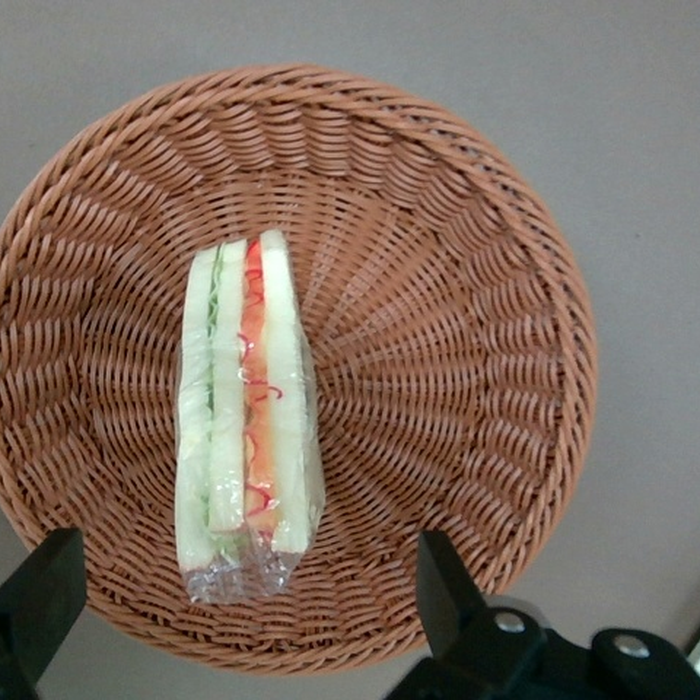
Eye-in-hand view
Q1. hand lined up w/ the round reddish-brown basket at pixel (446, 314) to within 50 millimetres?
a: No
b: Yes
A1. a: No

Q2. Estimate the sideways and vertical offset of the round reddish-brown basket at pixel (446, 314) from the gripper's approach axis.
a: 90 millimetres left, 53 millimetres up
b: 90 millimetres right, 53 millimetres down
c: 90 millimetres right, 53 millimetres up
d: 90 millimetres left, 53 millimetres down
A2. c: 90 millimetres right, 53 millimetres up

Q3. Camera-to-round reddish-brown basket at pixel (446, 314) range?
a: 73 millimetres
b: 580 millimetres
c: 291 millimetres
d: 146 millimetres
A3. c: 291 millimetres

